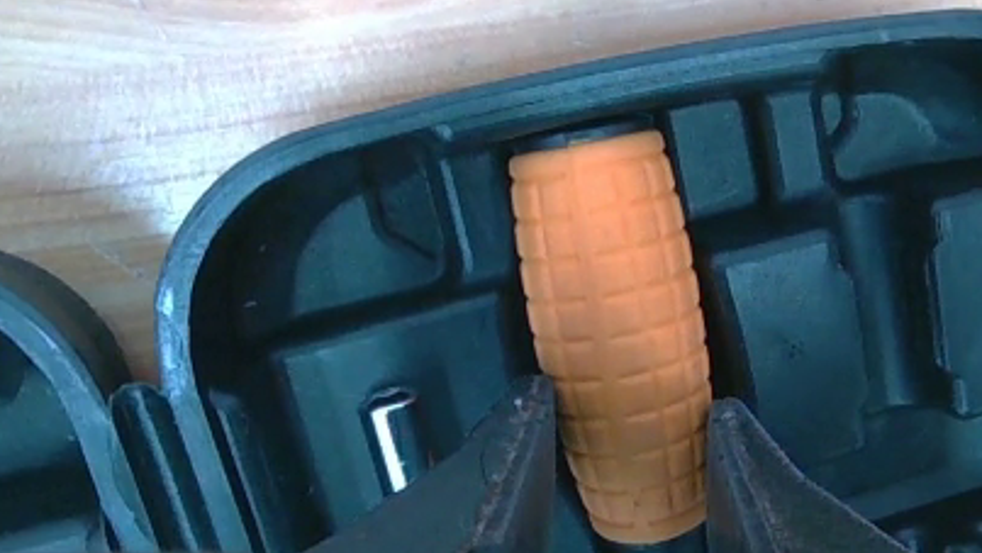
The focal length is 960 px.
- If you cut the picture in two and binned the half without the part of the tool case at (x=900, y=183), which half, right or left, did you bin? Answer in JSON.
- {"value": "left"}
- Viewed in portrait after a clockwise quarter-turn, does the tool case at (x=900, y=183) lie toward the top or bottom? Answer in JSON.
- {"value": "bottom"}
